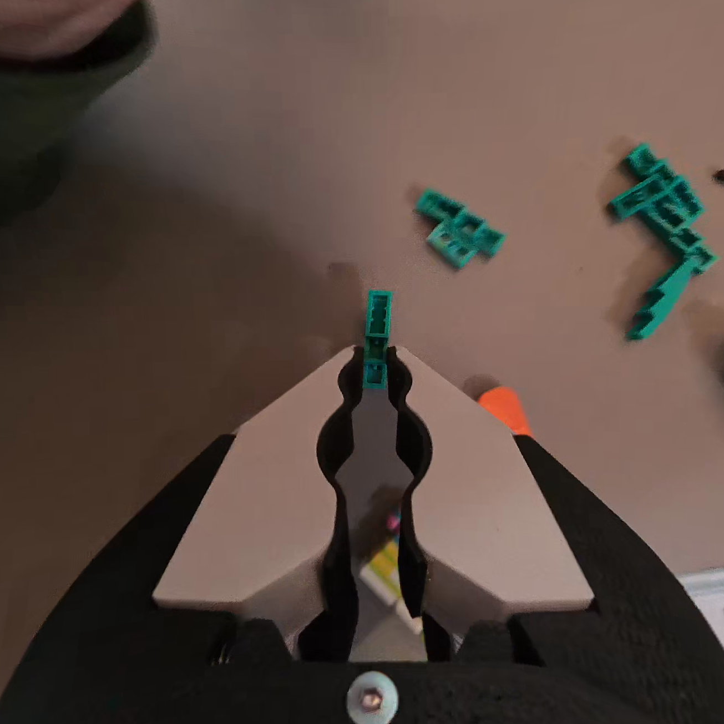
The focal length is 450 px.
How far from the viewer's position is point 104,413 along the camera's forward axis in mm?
165

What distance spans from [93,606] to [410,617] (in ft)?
0.397

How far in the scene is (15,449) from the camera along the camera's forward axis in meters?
0.165

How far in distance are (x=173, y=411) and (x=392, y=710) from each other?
13.9 centimetres

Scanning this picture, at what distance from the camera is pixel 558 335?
16.3cm

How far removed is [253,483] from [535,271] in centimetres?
12.9

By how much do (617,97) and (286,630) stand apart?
0.198m

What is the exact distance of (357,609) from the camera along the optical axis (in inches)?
6.35

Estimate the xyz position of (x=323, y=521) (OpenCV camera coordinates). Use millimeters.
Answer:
(-6, 28, 75)

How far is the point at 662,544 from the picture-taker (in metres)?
0.160

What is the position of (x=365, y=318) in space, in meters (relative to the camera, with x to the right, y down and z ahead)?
(0.002, -0.015, 0.165)

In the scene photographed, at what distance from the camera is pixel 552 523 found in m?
0.073

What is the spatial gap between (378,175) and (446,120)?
0.103 feet

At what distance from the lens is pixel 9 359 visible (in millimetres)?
166

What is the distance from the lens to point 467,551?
69mm

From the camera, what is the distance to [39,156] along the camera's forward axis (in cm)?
16.2

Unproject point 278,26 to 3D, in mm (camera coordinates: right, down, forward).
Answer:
(-29, -118, 168)
